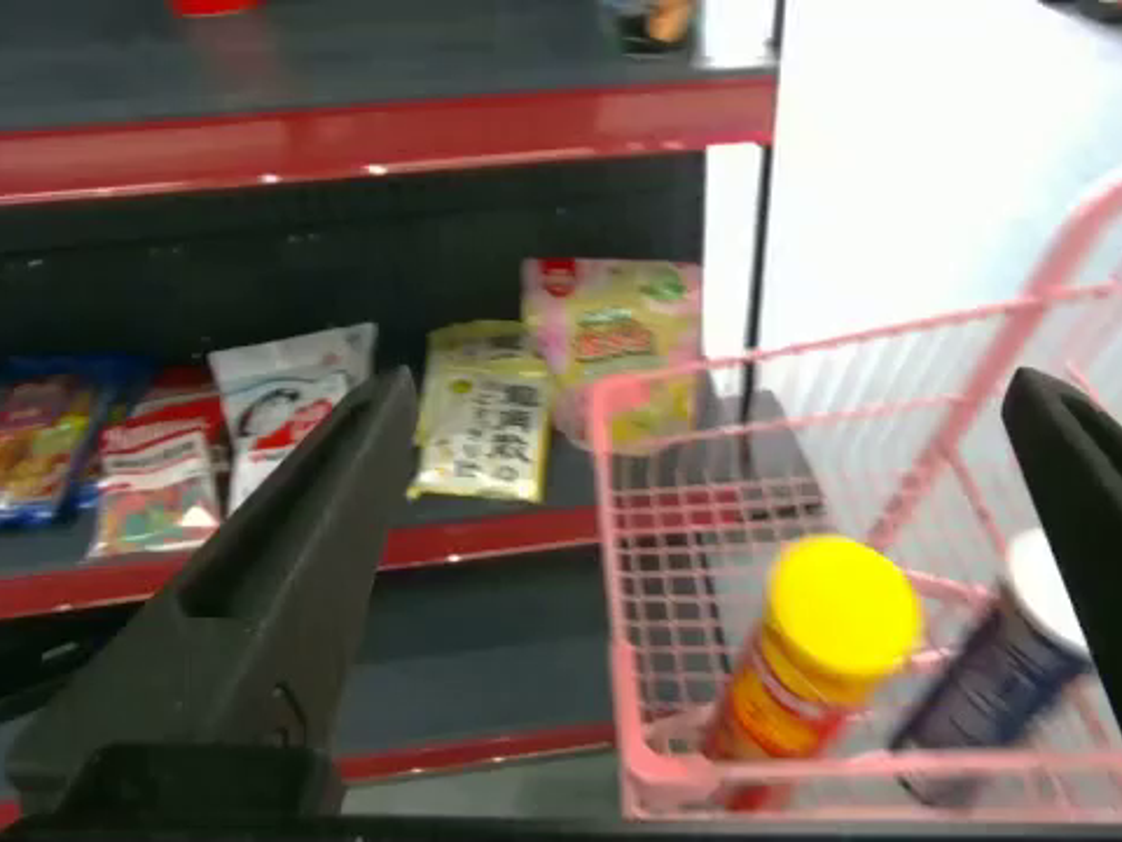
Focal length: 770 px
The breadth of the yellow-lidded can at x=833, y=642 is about 59 mm.
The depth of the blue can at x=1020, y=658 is 368 mm.
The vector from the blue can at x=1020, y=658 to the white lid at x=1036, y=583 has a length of 43 mm.
